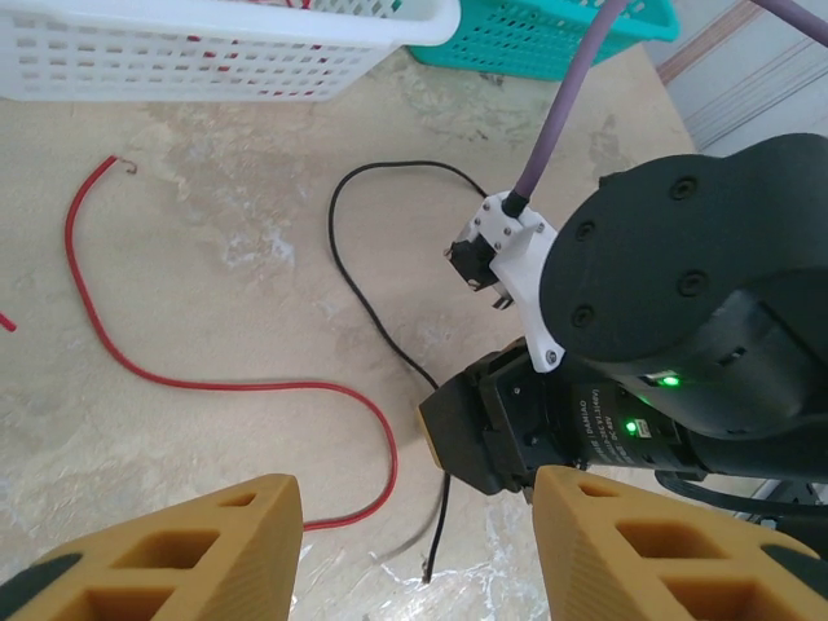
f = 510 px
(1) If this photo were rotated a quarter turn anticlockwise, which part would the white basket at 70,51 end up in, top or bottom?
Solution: Bottom.
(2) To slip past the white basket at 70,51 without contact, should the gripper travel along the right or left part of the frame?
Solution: Right.
